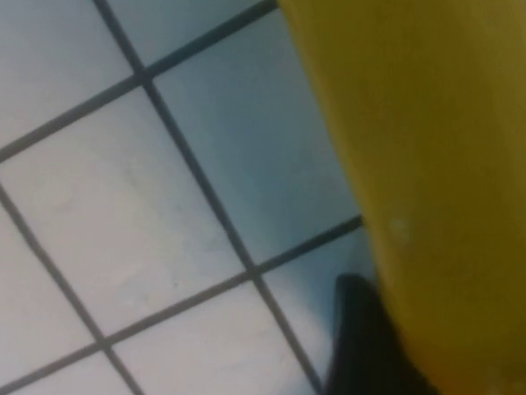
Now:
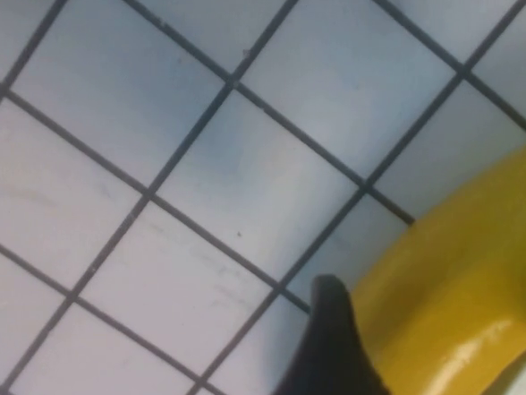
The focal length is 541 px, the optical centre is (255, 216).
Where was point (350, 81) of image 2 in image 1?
out of view
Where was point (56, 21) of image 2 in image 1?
out of view
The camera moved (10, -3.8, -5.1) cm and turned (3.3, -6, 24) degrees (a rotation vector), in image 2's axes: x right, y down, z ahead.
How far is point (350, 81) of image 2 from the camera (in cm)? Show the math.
In image 1: out of view, so can't triangulate
Estimated depth ≈ 16.1 cm
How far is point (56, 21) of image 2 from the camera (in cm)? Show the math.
In image 1: out of view, so can't triangulate
Estimated depth ≈ 15.4 cm
